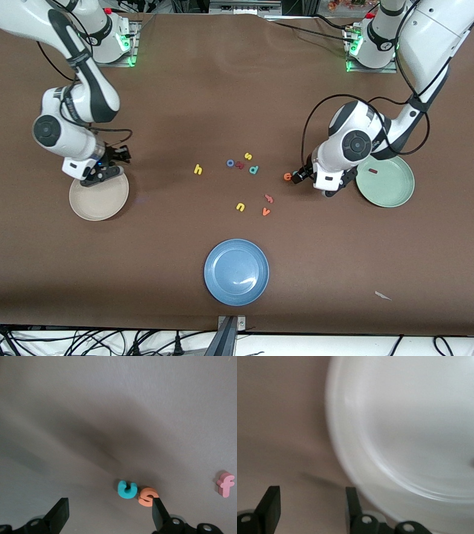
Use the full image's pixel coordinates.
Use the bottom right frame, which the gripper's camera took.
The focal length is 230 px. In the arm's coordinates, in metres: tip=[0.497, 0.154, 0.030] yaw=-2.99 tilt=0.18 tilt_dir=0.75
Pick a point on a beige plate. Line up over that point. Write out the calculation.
Beige plate: at (417, 390)
Going straight down, the gripper lands at: (322, 476)
Gap right in the picture ≈ 0.072 m
Gap up in the picture ≈ 0.074 m
Picture right, in the arm's axes = (cos(yaw), sin(yaw)) = (cos(-2.99), sin(-2.99)) = (-0.989, -0.151)
Picture up, in the arm's axes = (-sin(yaw), cos(yaw)) = (0.151, -0.989)
Move = gap right * picture right + gap up * picture up = 0.072 * (-0.989, -0.151) + 0.074 * (0.151, -0.989) = (-0.060, -0.084) m
New position = tip + move = (0.497, 0.154) + (-0.060, -0.084) = (0.437, 0.070) m
Distance to move = sqrt((-0.060)^2 + (-0.084)^2) = 0.103 m
Already lined up (within 0.02 m)? 0.103 >= 0.02, so no
